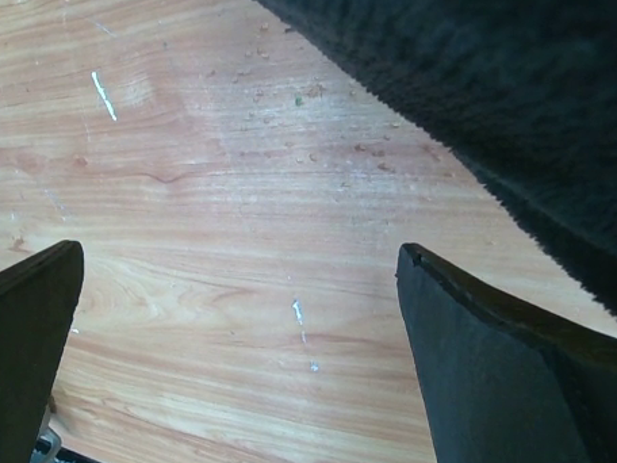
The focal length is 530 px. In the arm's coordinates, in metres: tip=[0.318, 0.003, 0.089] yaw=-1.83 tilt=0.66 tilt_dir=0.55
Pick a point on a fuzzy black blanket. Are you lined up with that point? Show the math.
Fuzzy black blanket: pixel (481, 29)
Spot straight below the gripper: (340, 165)
Offset right in the picture ≈ 0.060 m
Offset up in the picture ≈ 0.072 m
Picture right, in the arm's axes = (cos(yaw), sin(yaw)) = (cos(-1.83), sin(-1.83)) = (-0.256, -0.967)
Picture up, in the arm's axes = (-sin(yaw), cos(yaw)) = (0.967, -0.256)
Move = offset right · picture right + offset up · picture up = 0.060 · (-0.256, -0.967) + 0.072 · (0.967, -0.256) = (0.054, -0.076) m
Target = tip + move = (0.318, 0.003) + (0.054, -0.076) = (0.372, -0.073) m
Distance to move = √(0.054² + (-0.076)²) = 0.093 m
Lined up (within 0.02 m)? 0.093 ≥ 0.02, so no
